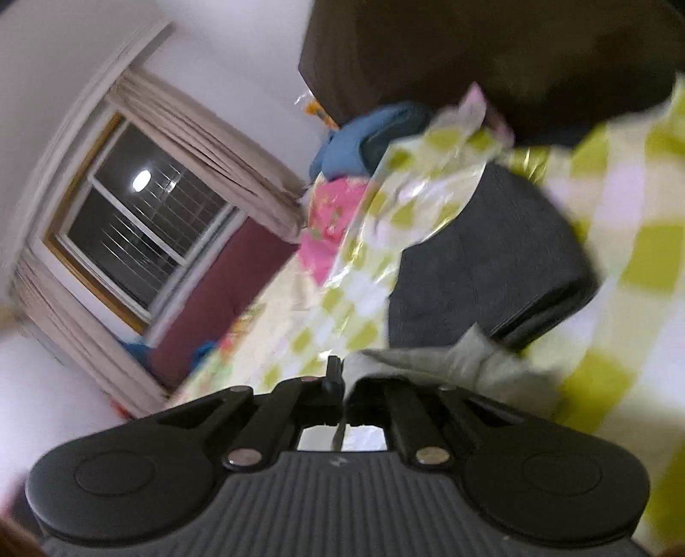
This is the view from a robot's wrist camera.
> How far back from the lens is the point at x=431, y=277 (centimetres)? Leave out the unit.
35.1
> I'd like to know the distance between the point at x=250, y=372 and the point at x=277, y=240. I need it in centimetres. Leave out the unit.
151.9
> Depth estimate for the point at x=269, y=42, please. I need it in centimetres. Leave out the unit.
158.7
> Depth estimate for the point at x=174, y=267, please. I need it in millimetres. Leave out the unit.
2449
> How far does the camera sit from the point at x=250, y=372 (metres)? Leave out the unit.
0.789
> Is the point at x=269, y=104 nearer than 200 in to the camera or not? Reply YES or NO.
YES
